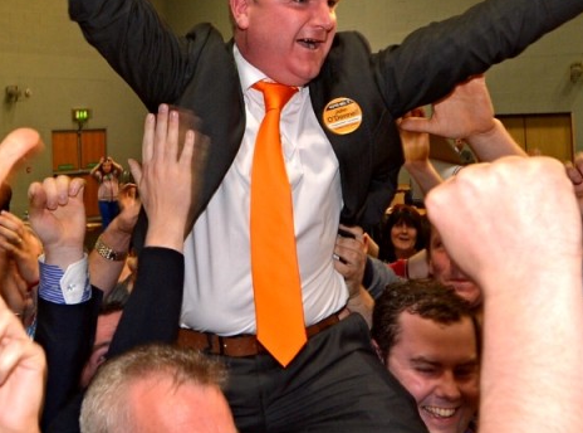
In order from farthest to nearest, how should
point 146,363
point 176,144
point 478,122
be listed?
point 478,122, point 176,144, point 146,363

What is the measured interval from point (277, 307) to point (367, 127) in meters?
0.55

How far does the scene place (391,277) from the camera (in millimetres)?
4188

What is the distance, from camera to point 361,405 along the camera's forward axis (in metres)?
2.24

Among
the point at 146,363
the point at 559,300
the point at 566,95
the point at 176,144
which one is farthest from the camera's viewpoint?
the point at 566,95

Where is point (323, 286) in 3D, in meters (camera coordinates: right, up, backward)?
(0.08, -0.19, -2.45)

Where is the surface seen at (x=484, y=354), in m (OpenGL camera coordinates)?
(0.18, -0.13, -0.88)

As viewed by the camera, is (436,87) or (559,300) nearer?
(559,300)

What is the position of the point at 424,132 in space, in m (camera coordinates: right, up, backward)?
(0.51, 0.33, -3.49)

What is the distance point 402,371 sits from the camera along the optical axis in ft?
9.26

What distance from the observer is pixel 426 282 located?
2.98m

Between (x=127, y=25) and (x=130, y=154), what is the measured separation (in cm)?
1476

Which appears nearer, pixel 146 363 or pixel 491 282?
pixel 491 282

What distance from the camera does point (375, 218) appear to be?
8.40 ft

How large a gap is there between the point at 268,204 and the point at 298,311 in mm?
281

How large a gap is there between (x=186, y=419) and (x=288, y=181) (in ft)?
2.61

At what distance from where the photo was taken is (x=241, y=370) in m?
2.29

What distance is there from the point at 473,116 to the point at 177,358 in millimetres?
1877

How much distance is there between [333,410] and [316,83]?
88 cm

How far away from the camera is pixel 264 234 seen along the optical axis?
7.50 ft

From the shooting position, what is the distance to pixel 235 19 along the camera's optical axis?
247 centimetres

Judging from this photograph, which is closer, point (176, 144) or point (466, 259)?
point (466, 259)

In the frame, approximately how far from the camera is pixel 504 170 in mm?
904
